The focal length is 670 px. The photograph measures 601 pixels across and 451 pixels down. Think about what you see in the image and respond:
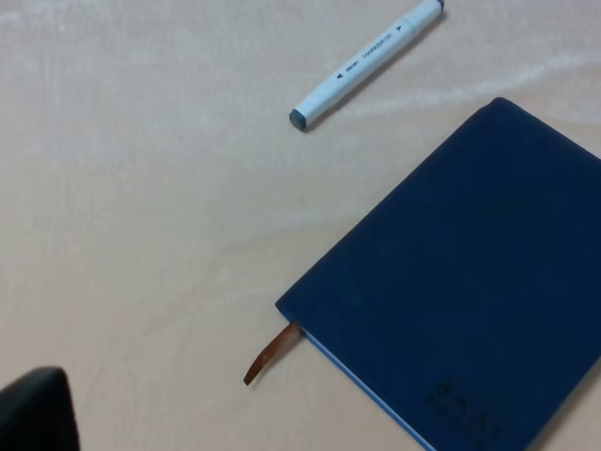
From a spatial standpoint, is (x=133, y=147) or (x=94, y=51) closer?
(x=133, y=147)

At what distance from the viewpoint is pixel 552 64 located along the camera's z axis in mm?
468

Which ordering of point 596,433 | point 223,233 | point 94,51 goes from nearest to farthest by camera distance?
point 596,433, point 223,233, point 94,51

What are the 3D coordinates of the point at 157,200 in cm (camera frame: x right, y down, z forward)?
(-9.1, -1.6, 43.0)

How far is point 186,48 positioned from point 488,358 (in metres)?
0.30

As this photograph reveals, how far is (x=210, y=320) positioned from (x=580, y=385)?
302mm

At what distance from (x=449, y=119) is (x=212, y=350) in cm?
21.7

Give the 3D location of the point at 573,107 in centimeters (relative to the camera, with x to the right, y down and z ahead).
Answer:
(18.4, -7.9, 45.0)

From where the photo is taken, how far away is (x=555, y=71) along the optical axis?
0.47 metres

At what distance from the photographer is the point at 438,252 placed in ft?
1.29

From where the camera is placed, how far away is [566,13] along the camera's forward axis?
49.0cm

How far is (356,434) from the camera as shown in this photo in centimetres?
35.7

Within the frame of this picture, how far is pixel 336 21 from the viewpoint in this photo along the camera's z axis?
0.49 m

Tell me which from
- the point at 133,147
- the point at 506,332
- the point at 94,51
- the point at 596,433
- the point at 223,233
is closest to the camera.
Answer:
the point at 596,433

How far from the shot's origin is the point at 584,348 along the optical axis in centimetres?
36.4

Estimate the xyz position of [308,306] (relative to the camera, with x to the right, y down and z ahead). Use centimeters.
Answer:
(0.5, 4.7, 38.2)

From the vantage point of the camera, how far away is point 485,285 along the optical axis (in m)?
0.38

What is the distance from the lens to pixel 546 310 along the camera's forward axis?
0.38 m

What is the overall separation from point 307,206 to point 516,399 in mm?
168

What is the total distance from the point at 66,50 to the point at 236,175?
165mm

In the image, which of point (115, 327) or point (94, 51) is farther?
point (94, 51)

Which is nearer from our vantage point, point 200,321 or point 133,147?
point 200,321

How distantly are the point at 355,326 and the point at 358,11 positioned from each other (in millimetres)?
247
